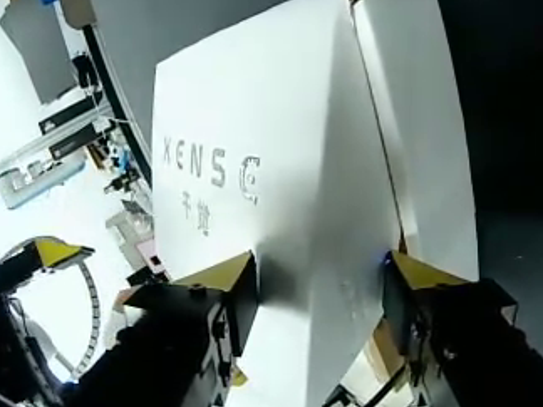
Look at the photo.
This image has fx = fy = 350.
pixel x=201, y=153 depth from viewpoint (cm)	14.5
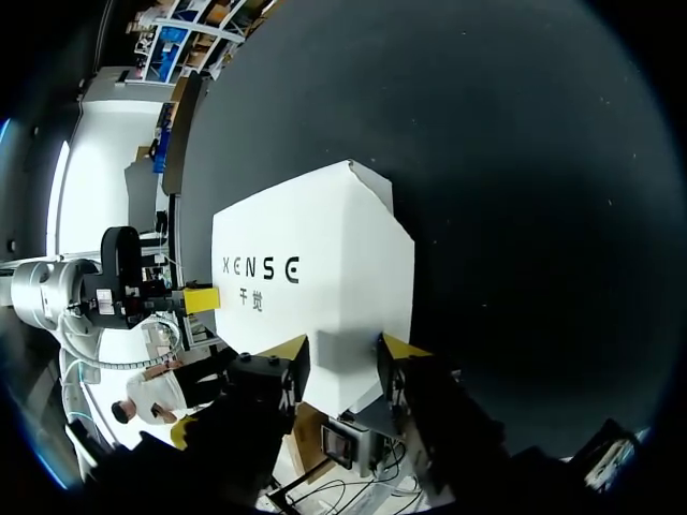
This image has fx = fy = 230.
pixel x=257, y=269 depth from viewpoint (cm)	15.9
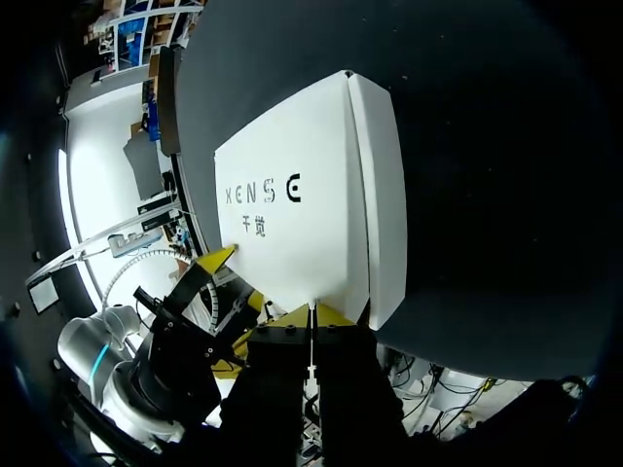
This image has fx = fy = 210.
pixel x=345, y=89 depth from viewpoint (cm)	7.2
